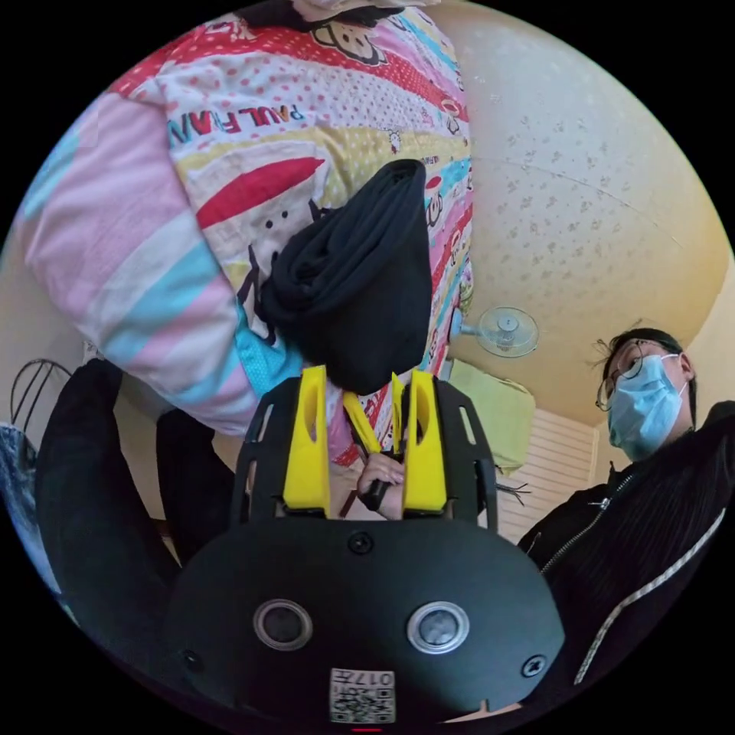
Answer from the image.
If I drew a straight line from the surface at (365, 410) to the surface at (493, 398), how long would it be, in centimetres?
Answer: They're about 213.3 cm apart.
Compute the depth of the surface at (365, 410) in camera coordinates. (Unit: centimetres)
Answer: I'd say 42.4 cm.
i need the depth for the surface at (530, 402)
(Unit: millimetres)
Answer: Looks like 2080 mm.
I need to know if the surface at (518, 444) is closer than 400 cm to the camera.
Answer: Yes.
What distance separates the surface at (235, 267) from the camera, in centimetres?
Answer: Close to 14.5 cm.
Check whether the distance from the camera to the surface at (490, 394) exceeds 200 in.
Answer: No.
